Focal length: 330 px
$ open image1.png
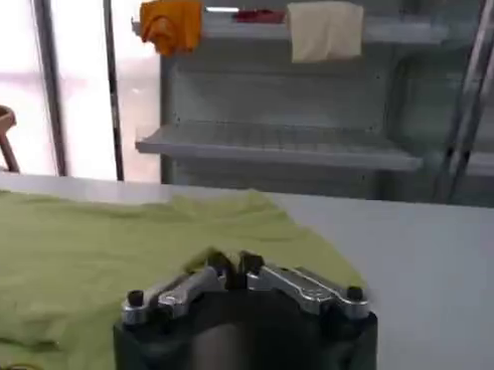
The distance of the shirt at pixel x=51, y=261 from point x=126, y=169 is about 1533 millimetres.
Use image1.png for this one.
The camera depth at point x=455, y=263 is 365 millimetres.
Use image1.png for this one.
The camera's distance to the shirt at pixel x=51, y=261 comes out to 321 millimetres.
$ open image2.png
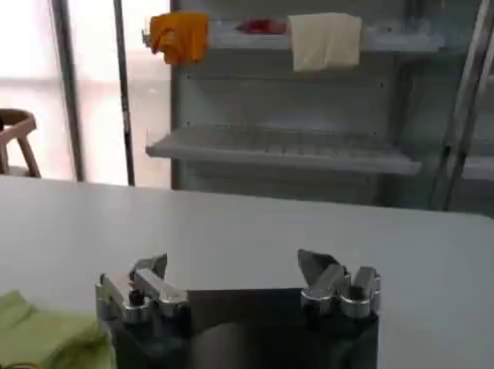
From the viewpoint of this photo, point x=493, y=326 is 315 millimetres away.
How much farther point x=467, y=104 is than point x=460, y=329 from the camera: 591 millimetres.
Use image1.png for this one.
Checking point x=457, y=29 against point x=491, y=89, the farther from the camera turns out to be point x=491, y=89.
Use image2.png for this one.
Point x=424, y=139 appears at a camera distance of 1319 millimetres.
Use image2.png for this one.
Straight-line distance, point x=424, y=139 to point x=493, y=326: 1145 millimetres.
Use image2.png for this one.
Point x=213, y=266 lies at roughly 383 millimetres from the camera.
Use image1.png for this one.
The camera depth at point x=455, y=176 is 950 millimetres.
